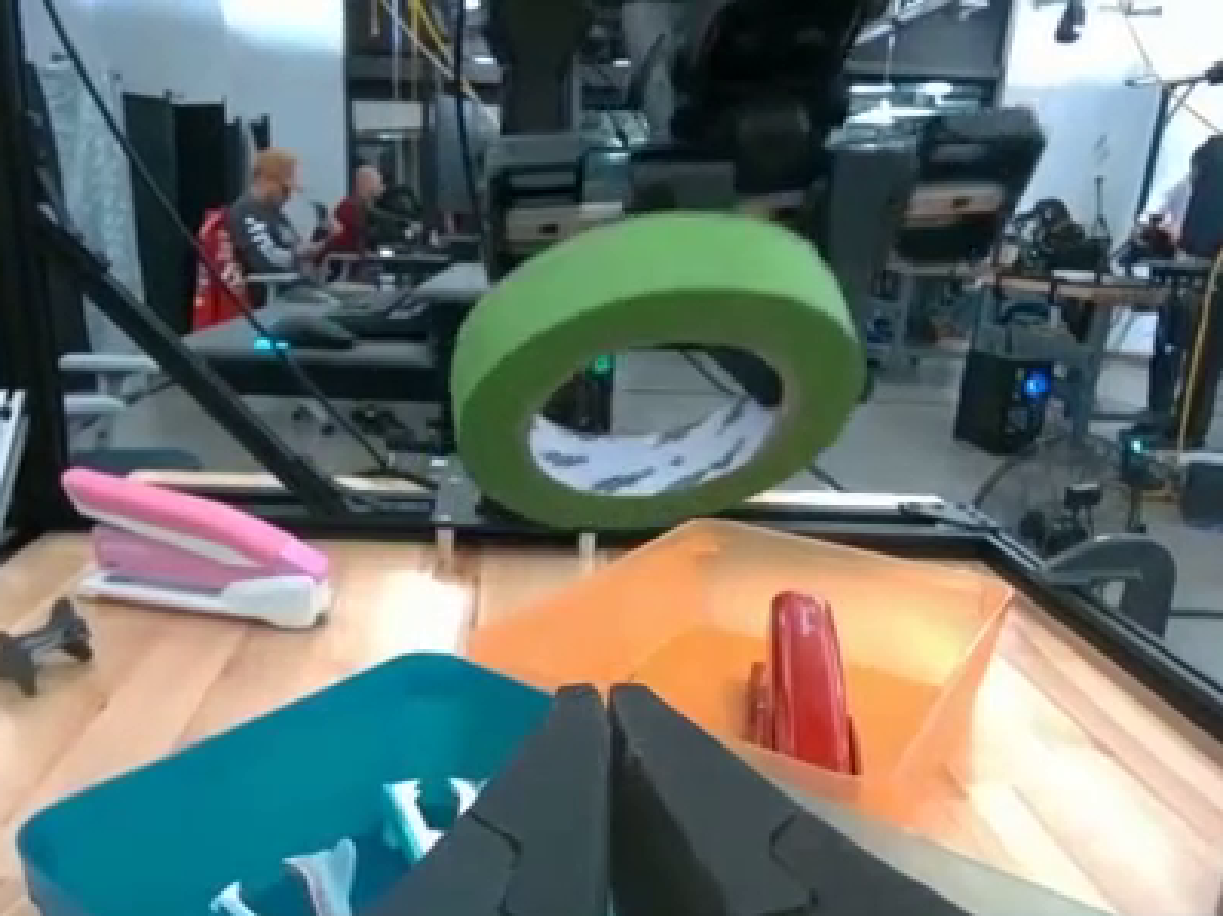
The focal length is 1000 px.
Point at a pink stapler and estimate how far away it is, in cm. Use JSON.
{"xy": [194, 556], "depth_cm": 60.7}
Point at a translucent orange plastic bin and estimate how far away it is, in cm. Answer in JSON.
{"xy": [657, 626], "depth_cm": 58.8}
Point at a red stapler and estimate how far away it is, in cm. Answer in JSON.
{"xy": [801, 715], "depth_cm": 43.1}
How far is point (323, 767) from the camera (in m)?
0.386
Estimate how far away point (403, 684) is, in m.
0.412
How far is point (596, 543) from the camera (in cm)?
76.8
